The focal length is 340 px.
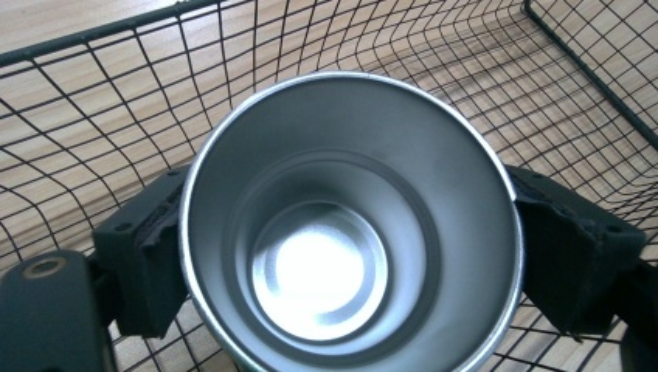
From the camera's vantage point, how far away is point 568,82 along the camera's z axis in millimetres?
223

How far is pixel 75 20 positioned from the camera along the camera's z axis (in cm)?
19.0

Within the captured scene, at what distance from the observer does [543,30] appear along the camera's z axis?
0.781ft

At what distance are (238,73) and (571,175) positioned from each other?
7.94 inches

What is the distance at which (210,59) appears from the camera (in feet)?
0.624

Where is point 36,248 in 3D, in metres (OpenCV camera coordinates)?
(-0.125, 0.027, 0.143)

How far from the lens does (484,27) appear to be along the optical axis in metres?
0.231

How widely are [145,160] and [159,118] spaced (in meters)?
0.025

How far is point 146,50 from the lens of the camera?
0.617 ft

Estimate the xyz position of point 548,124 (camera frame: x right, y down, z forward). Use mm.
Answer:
(136, -38, 207)

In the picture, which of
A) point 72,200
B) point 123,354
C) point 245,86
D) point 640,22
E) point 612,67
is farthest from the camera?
point 640,22

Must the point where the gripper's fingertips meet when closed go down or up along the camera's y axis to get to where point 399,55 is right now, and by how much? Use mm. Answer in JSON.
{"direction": "up", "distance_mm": 78}

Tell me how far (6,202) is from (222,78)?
114 millimetres

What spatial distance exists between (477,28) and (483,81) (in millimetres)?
45

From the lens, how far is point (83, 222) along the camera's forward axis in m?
0.149

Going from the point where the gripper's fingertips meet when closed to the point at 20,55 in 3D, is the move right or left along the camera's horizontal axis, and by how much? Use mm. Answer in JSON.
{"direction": "left", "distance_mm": 84}

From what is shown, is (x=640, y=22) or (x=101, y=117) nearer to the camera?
(x=101, y=117)

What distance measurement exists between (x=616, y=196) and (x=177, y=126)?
0.819 ft

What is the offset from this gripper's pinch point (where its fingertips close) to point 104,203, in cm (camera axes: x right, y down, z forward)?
(-10.7, 1.3, 4.5)

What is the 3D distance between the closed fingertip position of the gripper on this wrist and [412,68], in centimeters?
12.9

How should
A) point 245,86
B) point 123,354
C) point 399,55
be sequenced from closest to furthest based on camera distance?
point 123,354 → point 245,86 → point 399,55

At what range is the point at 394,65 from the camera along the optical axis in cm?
20.7

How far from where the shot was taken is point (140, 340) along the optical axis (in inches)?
5.24

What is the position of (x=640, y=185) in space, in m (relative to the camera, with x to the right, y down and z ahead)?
(0.187, -0.001, 0.201)

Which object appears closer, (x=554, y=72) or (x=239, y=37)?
(x=239, y=37)

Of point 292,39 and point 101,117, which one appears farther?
point 292,39
